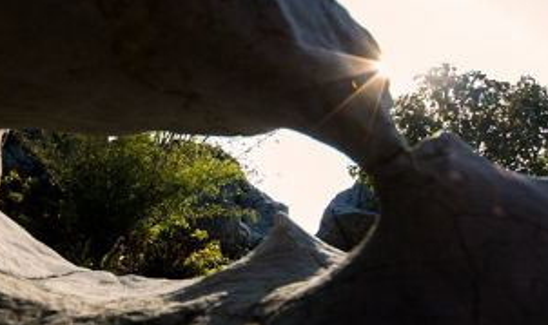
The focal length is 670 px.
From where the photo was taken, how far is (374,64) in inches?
118

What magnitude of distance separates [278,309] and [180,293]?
85 cm

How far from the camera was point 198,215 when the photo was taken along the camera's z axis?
9344mm

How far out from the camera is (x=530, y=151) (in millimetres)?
12996

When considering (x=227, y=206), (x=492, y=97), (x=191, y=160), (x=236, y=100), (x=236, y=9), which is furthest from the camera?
(x=492, y=97)

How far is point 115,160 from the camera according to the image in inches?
332

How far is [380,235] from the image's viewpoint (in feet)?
9.05

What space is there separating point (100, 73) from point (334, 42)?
981mm

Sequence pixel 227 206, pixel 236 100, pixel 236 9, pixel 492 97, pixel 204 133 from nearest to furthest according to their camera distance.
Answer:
1. pixel 236 9
2. pixel 236 100
3. pixel 204 133
4. pixel 227 206
5. pixel 492 97

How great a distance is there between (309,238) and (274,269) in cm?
54

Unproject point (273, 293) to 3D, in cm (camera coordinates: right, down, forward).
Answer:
(-1, 60, 308)

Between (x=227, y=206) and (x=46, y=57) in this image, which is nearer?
(x=46, y=57)

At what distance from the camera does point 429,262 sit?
8.36 ft

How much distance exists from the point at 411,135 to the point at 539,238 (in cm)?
1119

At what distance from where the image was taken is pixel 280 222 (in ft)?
13.8

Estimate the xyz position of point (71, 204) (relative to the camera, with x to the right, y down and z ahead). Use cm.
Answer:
(-259, 53, 823)

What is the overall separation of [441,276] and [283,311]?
0.61m

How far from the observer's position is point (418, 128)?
13785mm

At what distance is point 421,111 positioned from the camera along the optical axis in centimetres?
1390

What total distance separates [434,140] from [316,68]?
2.06 feet

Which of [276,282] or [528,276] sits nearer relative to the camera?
[528,276]

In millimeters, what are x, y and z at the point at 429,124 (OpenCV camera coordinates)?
(2906, -701, 13847)

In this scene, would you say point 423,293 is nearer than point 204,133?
Yes
